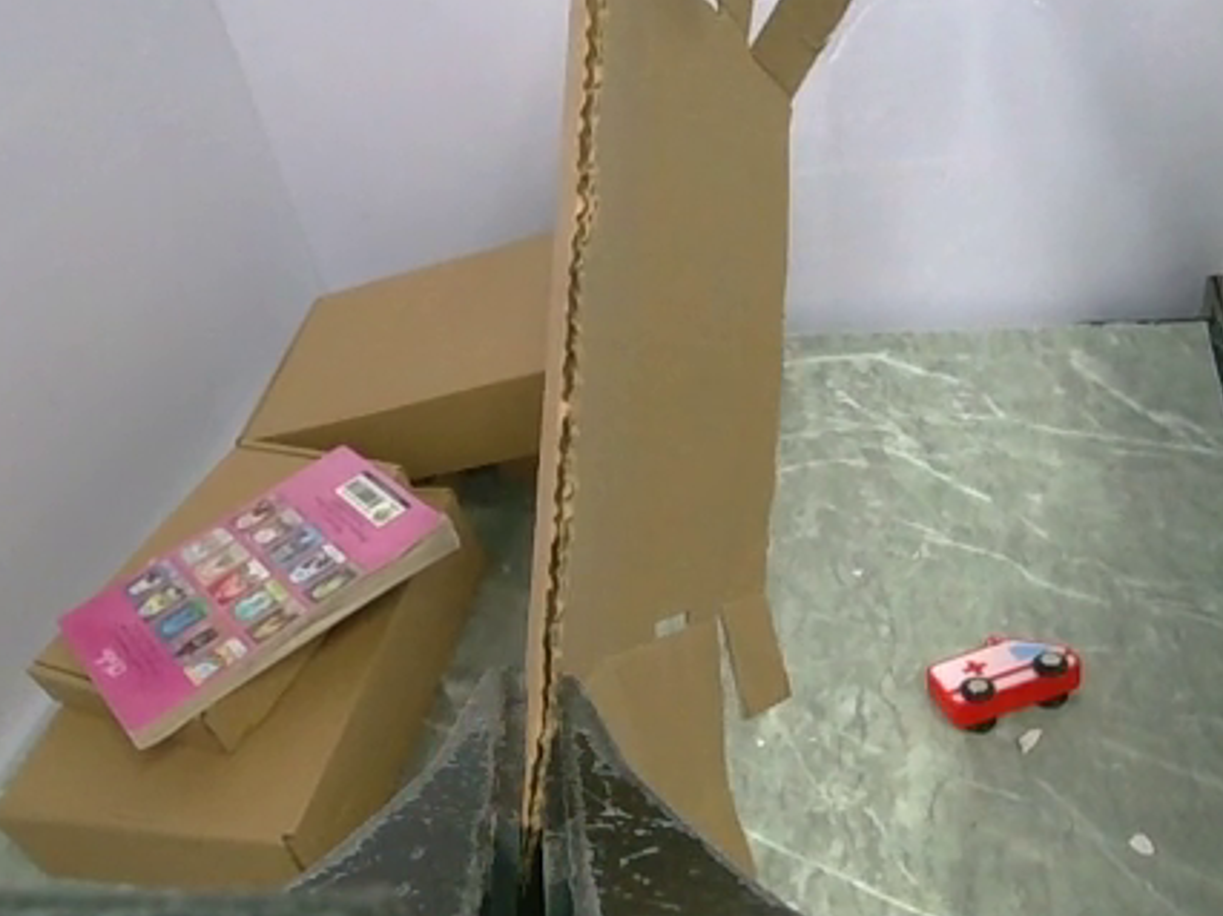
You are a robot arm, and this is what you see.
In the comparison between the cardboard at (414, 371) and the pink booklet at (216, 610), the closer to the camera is the pink booklet.
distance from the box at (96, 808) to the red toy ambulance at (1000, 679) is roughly forty-six centimetres
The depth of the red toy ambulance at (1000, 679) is fifty-six centimetres.
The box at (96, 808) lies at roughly fifty-eight centimetres from the camera.
